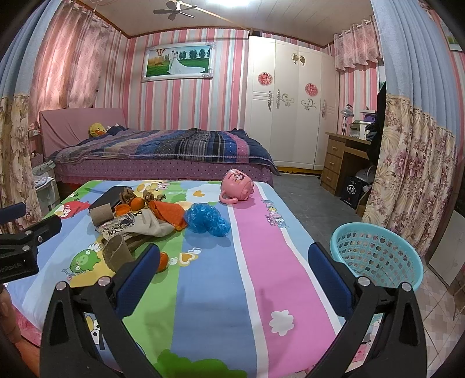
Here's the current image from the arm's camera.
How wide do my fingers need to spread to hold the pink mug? 8.3 centimetres
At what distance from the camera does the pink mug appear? 47.1 centimetres
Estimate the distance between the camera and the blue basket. 35.6 centimetres
